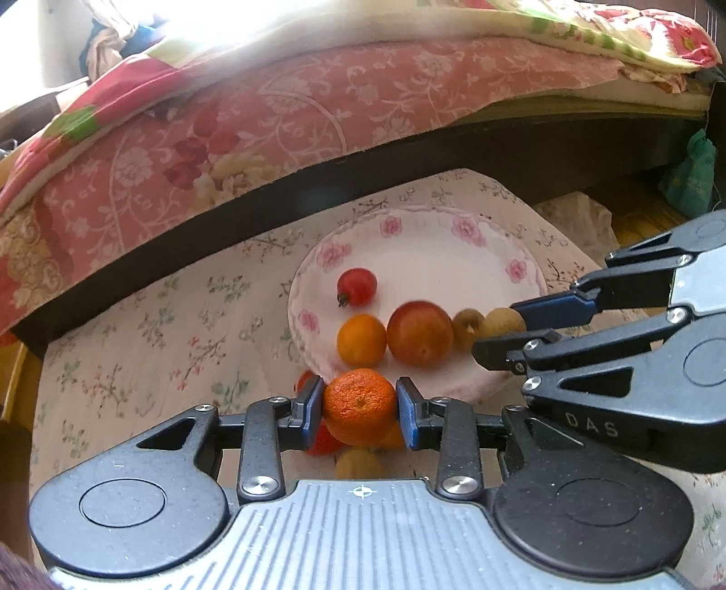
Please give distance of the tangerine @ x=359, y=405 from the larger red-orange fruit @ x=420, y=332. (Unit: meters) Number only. 0.077
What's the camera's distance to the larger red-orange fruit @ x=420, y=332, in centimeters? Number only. 19.8
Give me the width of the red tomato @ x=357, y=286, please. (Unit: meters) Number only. 0.030
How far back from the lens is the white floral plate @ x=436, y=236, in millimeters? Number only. 284
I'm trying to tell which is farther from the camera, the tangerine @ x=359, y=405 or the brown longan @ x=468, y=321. brown longan
